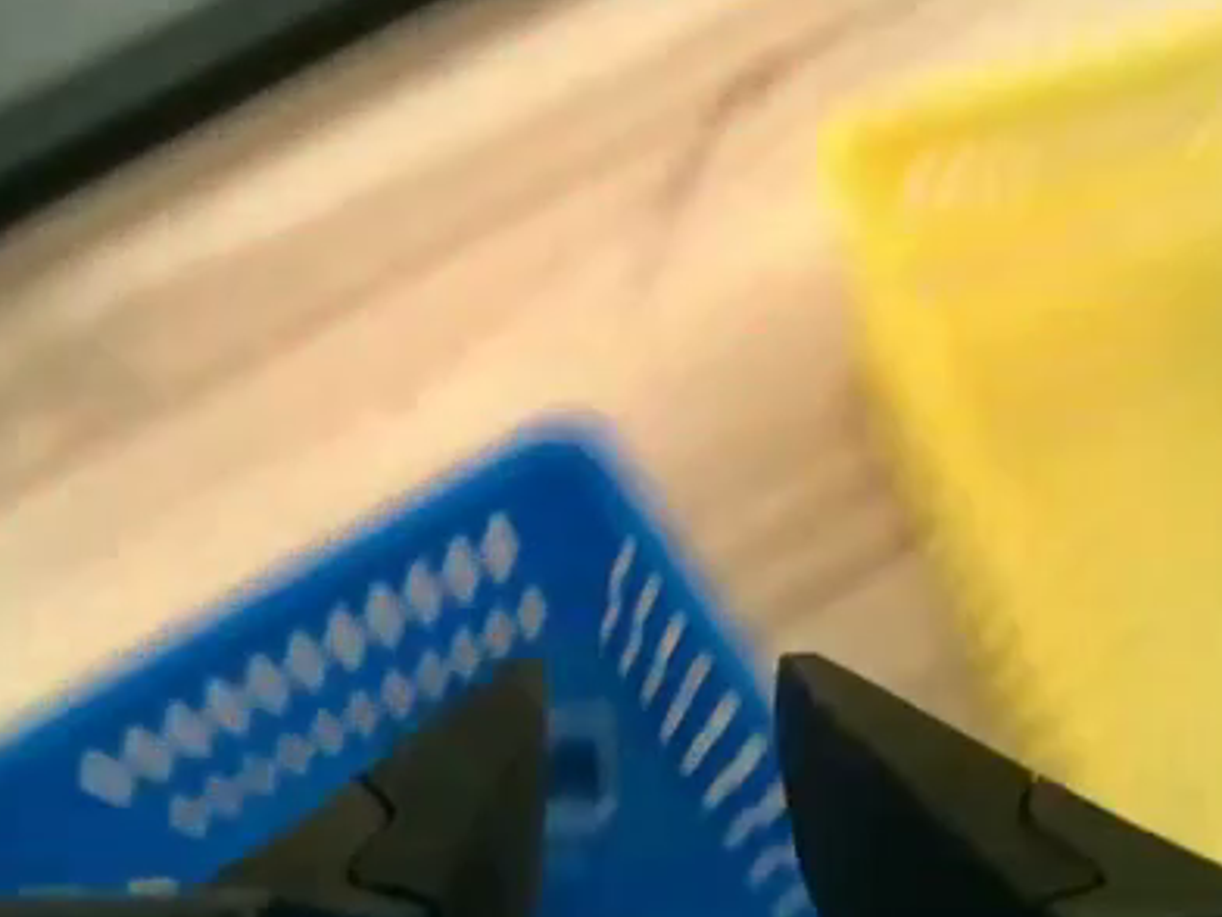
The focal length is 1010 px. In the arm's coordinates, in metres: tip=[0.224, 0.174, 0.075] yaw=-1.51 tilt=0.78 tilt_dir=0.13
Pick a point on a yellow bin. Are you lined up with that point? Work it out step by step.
Yellow bin: at (1207, 229)
Where the gripper would land if lowered vertically: (665, 808)
Gap right in the picture ≈ 0.112 m
Gap up in the picture ≈ 0.109 m
Picture right, in the arm's axes = (cos(yaw), sin(yaw)) = (cos(-1.51), sin(-1.51)) = (0.061, -0.998)
Picture up, in the arm's axes = (-sin(yaw), cos(yaw)) = (0.998, 0.061)
Move = gap right × picture right + gap up × picture up = 0.112 × (0.061, -0.998) + 0.109 × (0.998, 0.061) = (0.116, -0.105) m
Target = tip + move = (0.224, 0.174) + (0.116, -0.105) = (0.340, 0.069) m
Distance to move = √(0.116² + (-0.105)²) = 0.156 m
Lined up (within 0.02 m)? 0.156 ≥ 0.02, so no
